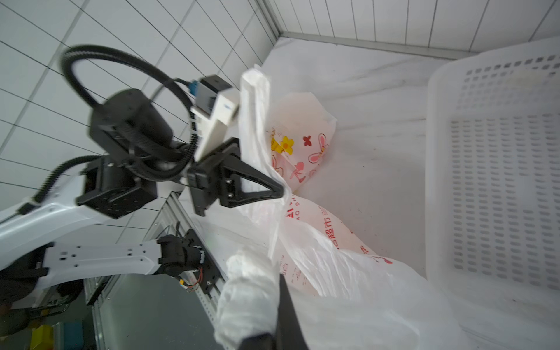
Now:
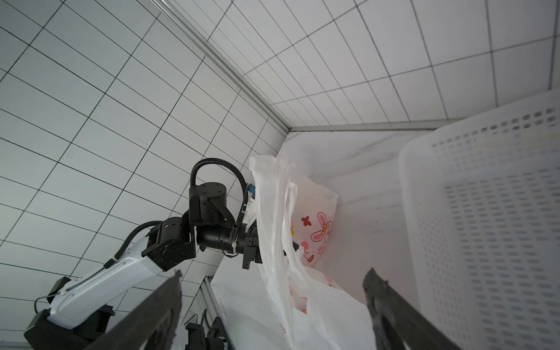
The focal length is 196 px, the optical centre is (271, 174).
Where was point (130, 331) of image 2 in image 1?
on the gripper
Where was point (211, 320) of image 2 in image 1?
[183, 232]
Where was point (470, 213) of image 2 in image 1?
[466, 148]
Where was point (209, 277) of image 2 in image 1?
[176, 193]
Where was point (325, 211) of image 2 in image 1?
[326, 133]
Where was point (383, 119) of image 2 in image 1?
[401, 39]
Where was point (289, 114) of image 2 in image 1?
[285, 12]
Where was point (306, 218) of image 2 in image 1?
[308, 137]
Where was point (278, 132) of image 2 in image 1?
[265, 35]
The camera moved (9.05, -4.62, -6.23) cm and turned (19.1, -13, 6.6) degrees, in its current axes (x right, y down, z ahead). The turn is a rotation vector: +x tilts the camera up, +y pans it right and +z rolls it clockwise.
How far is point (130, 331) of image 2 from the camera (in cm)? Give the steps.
Same point in image 1: it moves with the camera, so can't triangulate
Depth by eye ≈ 6.4 cm
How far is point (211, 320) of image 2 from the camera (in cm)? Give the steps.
Same point in image 1: (183, 232)
Lens distortion: small, but non-square pixels can throw off triangulation
Depth by eye ≈ 67.6 cm
